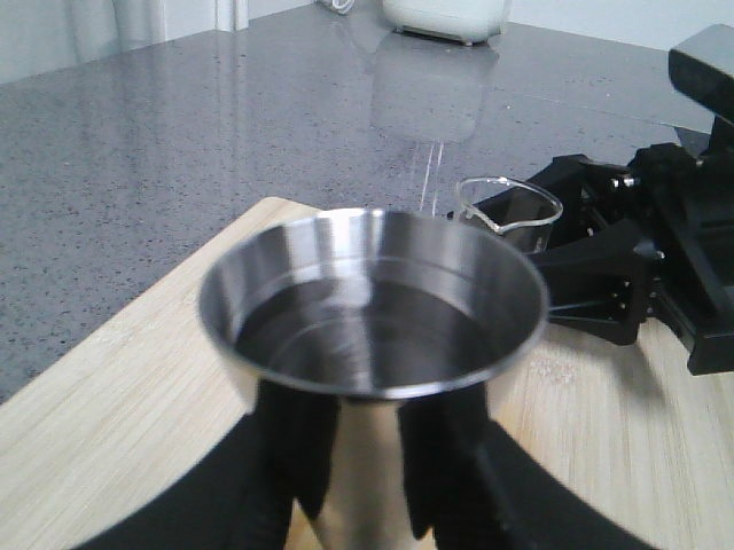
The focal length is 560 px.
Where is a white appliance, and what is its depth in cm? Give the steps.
Position in the image: (467, 22)
Opposite edges: (392, 22), (505, 22)
Span in the image = 505 - 392 = 113 px
Physical span ≈ 18.3 cm
Depth = focal length · physical span / span in the image = 560 · 18.3 / 113 = 90.7 cm
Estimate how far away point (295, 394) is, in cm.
6.2
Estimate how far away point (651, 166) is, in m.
0.257
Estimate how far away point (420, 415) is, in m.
0.061
